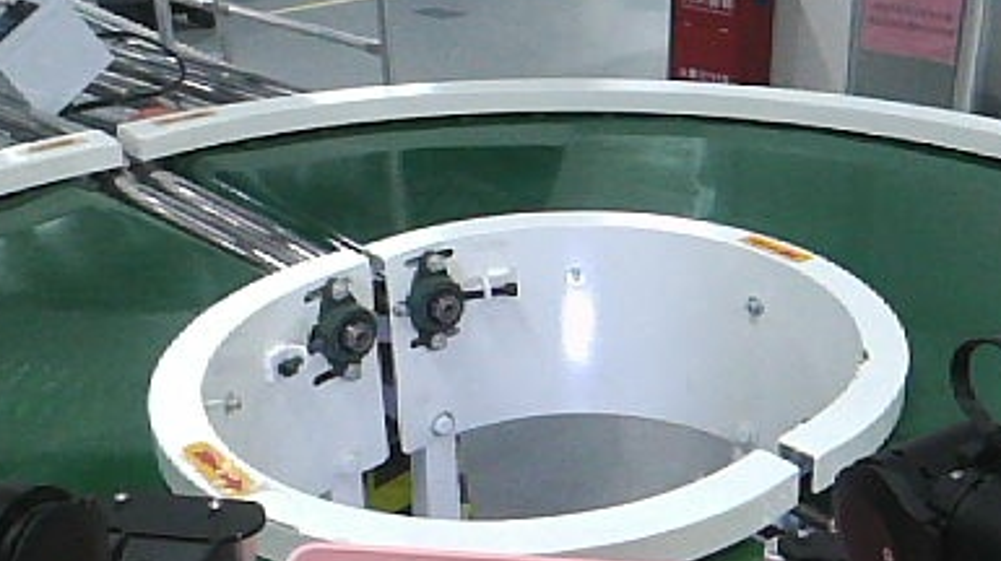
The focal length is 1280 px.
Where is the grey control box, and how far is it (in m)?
(45, 37), 1.966 m
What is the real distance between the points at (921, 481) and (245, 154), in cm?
146.7
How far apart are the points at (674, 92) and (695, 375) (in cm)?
58.7
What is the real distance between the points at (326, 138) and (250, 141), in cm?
9.9
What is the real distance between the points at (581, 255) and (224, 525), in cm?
84.5
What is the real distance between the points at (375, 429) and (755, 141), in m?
0.76
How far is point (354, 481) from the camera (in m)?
1.32
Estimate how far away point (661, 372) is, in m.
1.40
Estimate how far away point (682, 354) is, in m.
1.38
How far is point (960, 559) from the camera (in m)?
0.40
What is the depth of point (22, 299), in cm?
129.2
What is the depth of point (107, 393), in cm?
110.6
